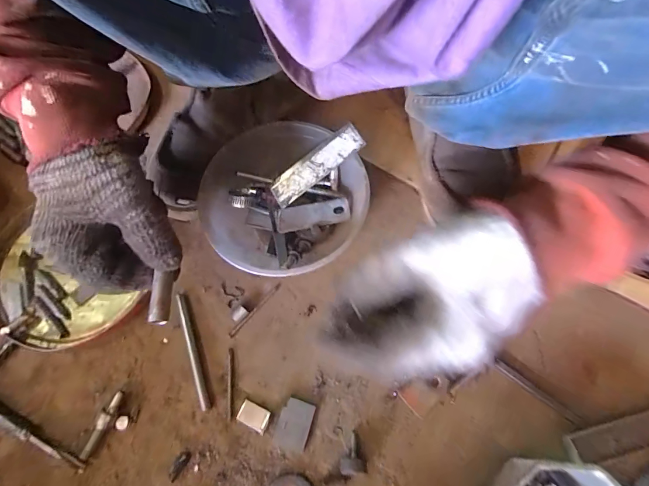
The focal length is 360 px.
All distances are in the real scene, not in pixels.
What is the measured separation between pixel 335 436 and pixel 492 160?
0.35 m

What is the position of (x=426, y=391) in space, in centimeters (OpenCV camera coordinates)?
(10.2, 14.8, 35.5)

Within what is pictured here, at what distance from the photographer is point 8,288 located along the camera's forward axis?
15.12 inches

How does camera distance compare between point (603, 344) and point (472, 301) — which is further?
point (603, 344)

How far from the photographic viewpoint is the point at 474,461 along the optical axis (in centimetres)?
33.2

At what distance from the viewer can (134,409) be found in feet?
1.15

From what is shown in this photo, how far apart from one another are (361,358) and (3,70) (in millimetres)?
291

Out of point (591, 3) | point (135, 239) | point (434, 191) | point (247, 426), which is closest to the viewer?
point (591, 3)

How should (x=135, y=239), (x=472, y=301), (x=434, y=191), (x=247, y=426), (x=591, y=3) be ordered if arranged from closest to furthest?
(x=591, y=3)
(x=472, y=301)
(x=135, y=239)
(x=247, y=426)
(x=434, y=191)

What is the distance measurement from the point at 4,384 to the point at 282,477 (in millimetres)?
285

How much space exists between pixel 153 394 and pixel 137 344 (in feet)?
0.18

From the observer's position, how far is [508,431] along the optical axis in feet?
1.10

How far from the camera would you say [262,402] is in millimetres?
358

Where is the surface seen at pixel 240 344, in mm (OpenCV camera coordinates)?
(-90, 109, 379)

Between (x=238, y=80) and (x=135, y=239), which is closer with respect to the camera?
(x=135, y=239)

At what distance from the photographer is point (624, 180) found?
0.20 metres

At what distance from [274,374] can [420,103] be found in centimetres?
31.7

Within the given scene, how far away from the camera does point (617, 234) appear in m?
0.20

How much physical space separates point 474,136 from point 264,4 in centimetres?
21.2

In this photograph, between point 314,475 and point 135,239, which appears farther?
point 314,475

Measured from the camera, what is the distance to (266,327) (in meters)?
0.39

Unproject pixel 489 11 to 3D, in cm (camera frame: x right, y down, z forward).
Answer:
(6.7, -9.4, 14.4)

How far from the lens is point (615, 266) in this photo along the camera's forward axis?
208 millimetres
